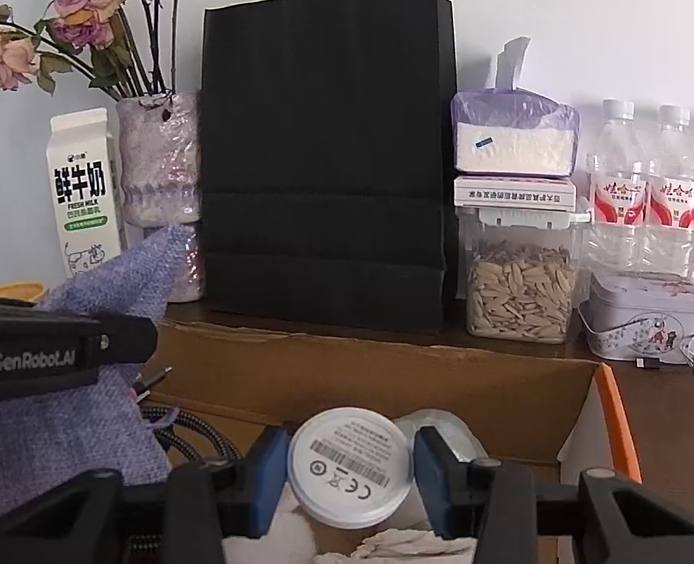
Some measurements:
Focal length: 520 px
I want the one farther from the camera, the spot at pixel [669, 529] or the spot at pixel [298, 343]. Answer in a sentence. The spot at pixel [298, 343], it's more distant.
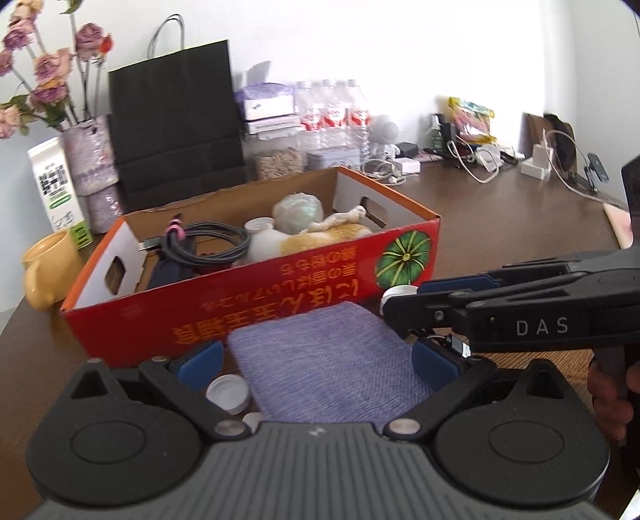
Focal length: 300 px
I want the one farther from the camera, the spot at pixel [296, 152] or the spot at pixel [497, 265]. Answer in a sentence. The spot at pixel [296, 152], it's more distant.
